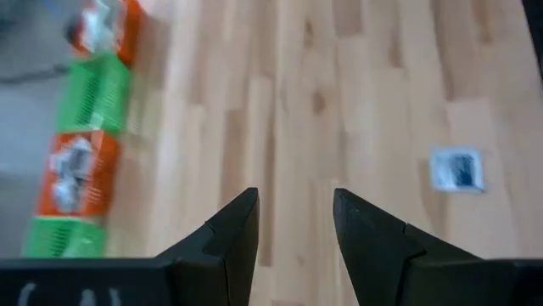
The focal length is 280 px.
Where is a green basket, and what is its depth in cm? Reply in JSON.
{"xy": [106, 87], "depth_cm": 47.9}
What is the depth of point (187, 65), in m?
0.499
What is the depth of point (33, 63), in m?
2.275
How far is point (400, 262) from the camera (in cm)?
6.1
